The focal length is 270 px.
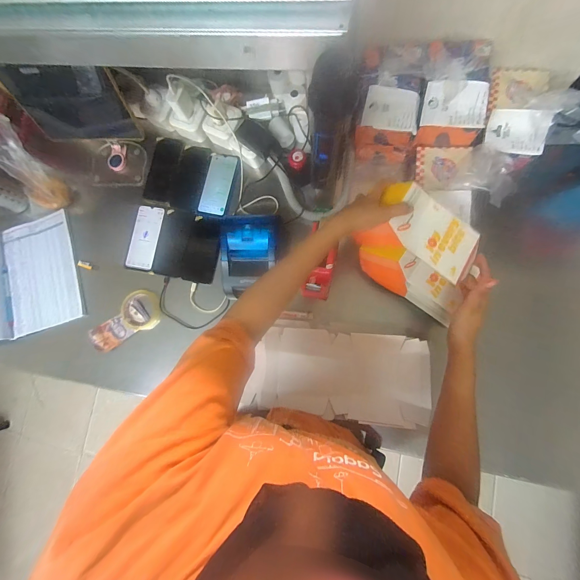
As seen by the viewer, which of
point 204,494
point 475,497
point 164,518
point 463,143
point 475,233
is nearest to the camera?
point 164,518

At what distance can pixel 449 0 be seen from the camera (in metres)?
0.475

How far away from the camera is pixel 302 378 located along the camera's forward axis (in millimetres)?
577

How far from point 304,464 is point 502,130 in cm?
69.0

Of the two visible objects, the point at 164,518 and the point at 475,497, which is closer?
the point at 164,518

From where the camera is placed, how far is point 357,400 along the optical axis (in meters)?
0.544

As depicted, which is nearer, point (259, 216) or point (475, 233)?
point (475, 233)

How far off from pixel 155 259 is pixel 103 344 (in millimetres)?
230

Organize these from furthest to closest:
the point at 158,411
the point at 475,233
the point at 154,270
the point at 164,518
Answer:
1. the point at 154,270
2. the point at 475,233
3. the point at 158,411
4. the point at 164,518

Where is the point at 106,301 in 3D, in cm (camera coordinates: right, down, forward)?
(-49.2, 3.1, 73.1)

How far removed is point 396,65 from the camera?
529 mm

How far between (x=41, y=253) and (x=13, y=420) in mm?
1333

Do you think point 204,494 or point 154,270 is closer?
point 204,494

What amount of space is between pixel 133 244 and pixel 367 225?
578 millimetres

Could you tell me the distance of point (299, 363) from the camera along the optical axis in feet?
1.905

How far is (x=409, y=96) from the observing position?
525mm

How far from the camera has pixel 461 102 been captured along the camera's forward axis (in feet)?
1.650

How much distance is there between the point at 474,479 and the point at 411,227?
1.235 feet

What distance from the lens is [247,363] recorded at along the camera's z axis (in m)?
0.354

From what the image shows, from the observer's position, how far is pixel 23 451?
1.424 metres

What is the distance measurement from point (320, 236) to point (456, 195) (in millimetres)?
331

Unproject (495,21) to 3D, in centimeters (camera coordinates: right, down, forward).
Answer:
(36.7, -48.0, 48.7)

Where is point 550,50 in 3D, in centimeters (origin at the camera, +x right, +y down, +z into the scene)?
(48.4, -44.5, 50.7)
